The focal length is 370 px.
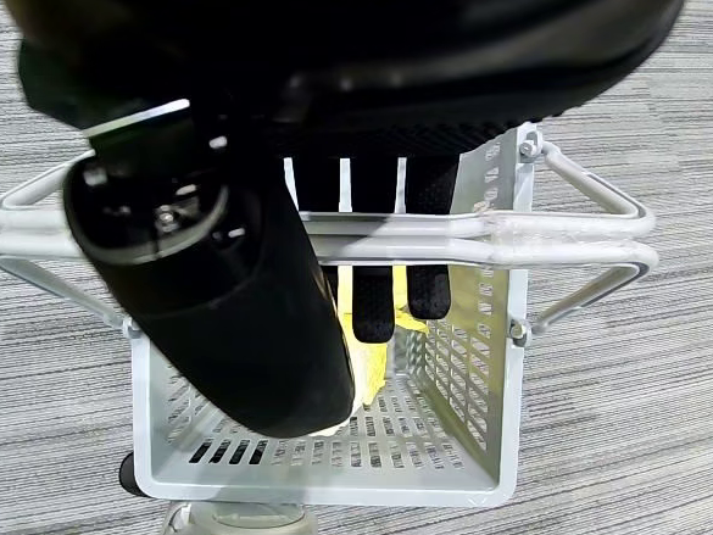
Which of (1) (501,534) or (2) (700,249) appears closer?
(1) (501,534)

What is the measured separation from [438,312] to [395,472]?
0.198 metres

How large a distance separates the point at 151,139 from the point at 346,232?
0.068 m

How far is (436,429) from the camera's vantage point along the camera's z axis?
32.7 centimetres

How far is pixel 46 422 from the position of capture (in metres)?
0.519

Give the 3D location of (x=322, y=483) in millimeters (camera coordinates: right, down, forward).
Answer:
(-24, 151, 255)

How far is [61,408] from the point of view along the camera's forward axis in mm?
527

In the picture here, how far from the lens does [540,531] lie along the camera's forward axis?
576 millimetres

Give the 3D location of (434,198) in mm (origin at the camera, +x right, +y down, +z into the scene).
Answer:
(25, -22, 120)

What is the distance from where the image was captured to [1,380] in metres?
0.524

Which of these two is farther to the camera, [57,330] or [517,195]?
[57,330]

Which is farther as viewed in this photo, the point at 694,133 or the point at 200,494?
the point at 694,133

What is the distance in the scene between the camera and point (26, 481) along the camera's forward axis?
0.496 meters

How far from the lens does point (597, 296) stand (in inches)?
8.63

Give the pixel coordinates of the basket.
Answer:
[494, 333]

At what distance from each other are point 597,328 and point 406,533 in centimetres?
47.9

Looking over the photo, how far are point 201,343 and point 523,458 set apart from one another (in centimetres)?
67.9

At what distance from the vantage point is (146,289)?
0.054 m
